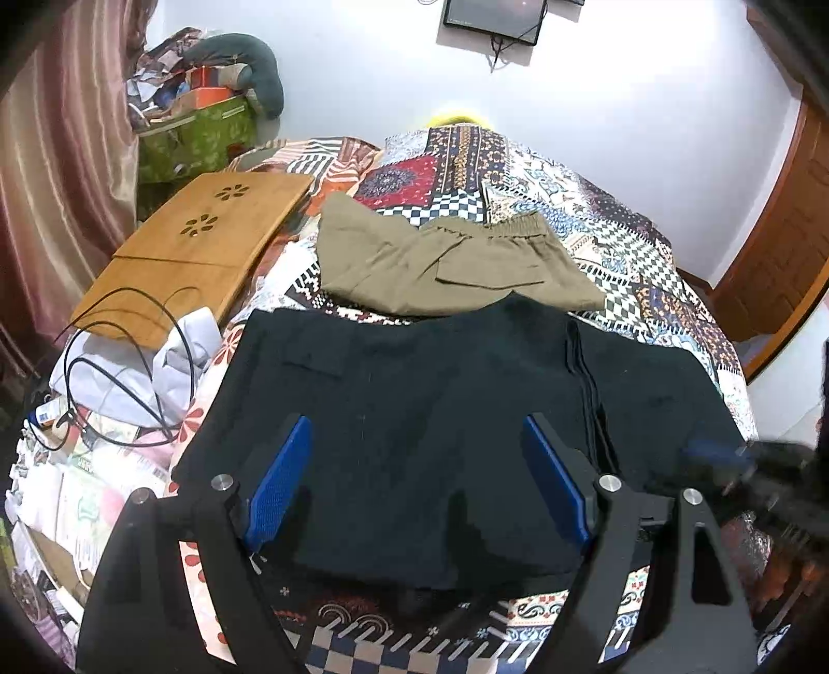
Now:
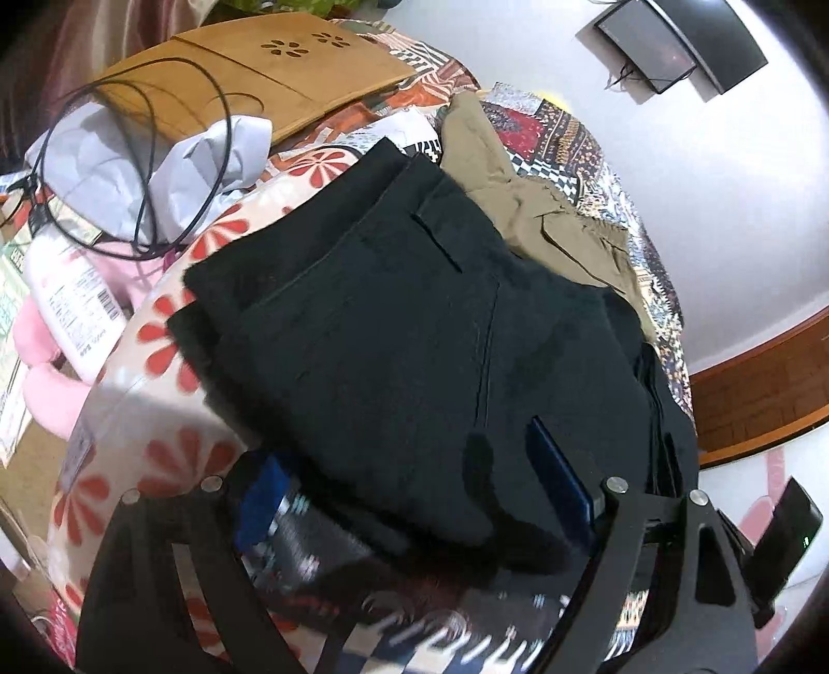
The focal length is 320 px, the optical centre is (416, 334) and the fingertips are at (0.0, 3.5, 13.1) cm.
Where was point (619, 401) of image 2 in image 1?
[519, 410]
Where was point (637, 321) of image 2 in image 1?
[549, 308]
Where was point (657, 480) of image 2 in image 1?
[597, 460]
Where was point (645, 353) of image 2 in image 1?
[572, 333]
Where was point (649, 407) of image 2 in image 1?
[580, 387]
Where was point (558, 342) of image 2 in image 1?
[440, 391]
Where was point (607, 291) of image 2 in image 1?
[509, 298]
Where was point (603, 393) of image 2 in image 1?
[494, 413]
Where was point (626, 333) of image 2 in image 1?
[538, 328]
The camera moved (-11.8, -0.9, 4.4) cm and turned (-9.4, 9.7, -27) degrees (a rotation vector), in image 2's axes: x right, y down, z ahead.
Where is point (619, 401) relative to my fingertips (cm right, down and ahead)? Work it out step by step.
In image 1: (519, 410)
Lens distortion: too large to triangulate
Depth by eye ≈ 17.3 cm
Right of the camera ≈ 13.1 cm
Down from the camera ≈ 4.3 cm
Offset = (right, down, depth) − fingertips = (13.1, 4.3, 17.3) − (0.0, 3.5, 13.1) = (13.1, 0.8, 4.2) cm
If I closed now, would that point be between the fingertips? no
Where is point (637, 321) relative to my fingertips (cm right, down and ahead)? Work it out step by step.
In image 1: (549, 308)
Lens distortion: too large to triangulate
Depth by eye ≈ 23.7 cm
Right of the camera ≈ 19.9 cm
Down from the camera ≈ -1.2 cm
Offset = (right, down, depth) − fingertips = (19.9, -1.2, 23.7) − (0.0, 3.5, 13.1) = (19.9, -4.7, 10.6) cm
If I closed now, would that point be between the fingertips? no
